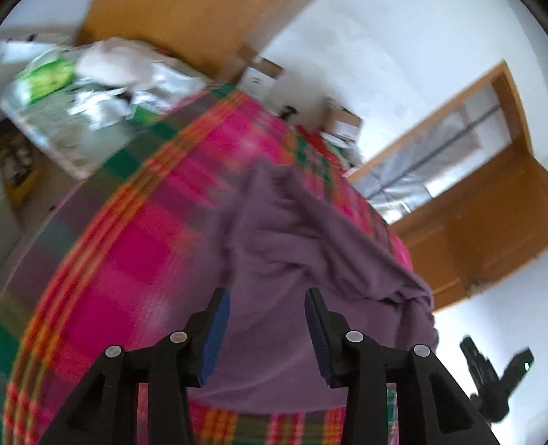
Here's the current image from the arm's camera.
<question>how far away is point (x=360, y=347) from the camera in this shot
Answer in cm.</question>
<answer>Roughly 6.8 cm from the viewpoint.</answer>
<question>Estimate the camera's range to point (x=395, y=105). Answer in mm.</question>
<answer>1112 mm.</answer>
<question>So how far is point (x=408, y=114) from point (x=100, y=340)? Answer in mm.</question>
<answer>Straight line: 1592 mm.</answer>
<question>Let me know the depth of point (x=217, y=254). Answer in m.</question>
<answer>0.205 m, roughly.</answer>
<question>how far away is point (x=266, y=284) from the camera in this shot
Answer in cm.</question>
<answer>It's about 20.8 cm away.</answer>
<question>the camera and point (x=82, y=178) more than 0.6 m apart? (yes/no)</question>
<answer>no</answer>
